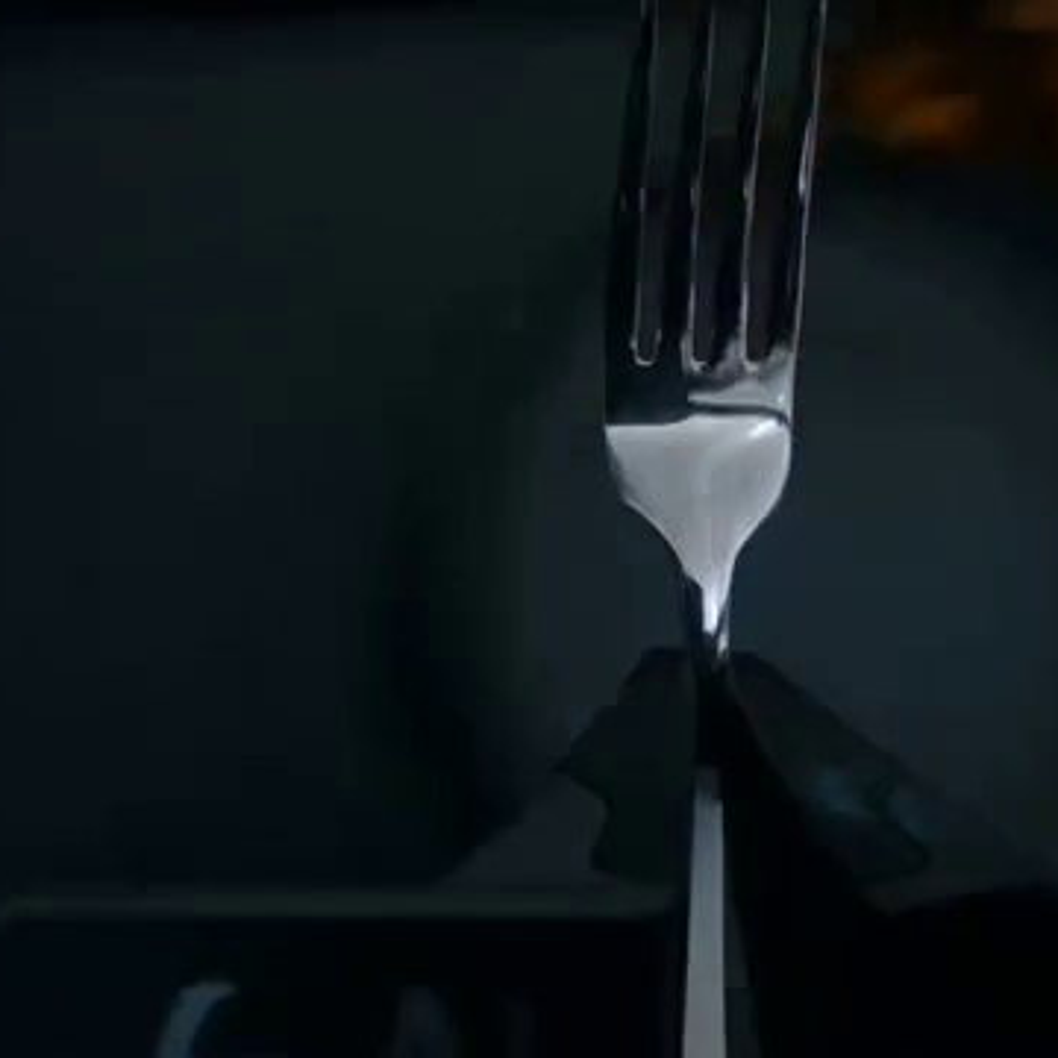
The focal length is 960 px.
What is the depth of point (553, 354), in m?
0.249
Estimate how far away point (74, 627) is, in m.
0.187
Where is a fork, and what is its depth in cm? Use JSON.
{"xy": [697, 395], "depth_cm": 10.4}
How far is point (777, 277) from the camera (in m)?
0.107
